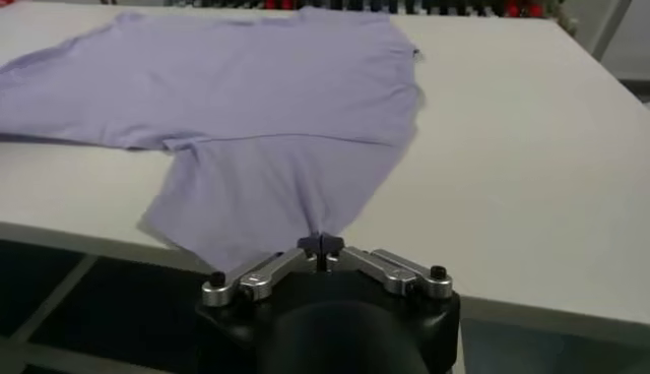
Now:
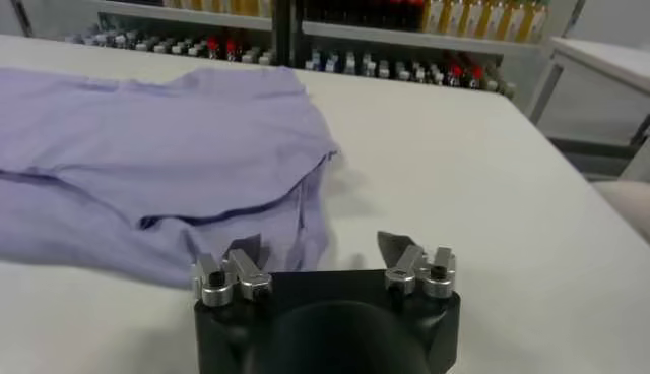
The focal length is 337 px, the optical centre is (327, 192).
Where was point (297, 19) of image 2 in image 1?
out of view
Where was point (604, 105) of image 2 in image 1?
out of view
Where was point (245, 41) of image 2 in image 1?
out of view
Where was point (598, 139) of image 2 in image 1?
out of view
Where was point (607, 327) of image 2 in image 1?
[601, 166]
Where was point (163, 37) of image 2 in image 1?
out of view
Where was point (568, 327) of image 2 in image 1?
[570, 166]
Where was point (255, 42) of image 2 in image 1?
out of view
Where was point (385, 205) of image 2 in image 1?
[440, 101]
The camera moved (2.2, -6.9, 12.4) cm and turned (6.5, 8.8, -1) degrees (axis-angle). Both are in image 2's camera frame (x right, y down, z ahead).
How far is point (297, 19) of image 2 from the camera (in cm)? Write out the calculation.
Same point in image 1: out of view, so can't triangulate
Depth ≈ 118.7 cm
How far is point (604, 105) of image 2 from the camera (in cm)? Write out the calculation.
Same point in image 1: out of view, so can't triangulate
Depth ≈ 194.9 cm
